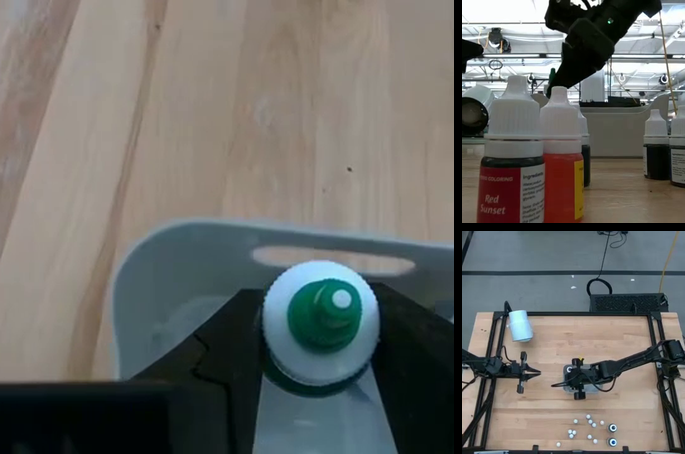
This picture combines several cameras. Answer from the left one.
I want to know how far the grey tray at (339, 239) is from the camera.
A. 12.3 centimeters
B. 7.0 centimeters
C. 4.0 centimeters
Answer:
A. 12.3 centimeters
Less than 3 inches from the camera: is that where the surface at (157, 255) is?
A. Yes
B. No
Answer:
B. No
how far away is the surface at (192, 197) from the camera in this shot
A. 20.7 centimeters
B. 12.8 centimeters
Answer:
A. 20.7 centimeters
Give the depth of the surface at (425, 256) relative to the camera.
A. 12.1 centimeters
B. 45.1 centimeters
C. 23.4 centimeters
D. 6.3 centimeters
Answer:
A. 12.1 centimeters
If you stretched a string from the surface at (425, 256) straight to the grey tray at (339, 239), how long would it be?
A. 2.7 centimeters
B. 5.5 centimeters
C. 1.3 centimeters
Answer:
A. 2.7 centimeters
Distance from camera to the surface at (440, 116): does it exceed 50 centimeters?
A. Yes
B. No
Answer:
B. No
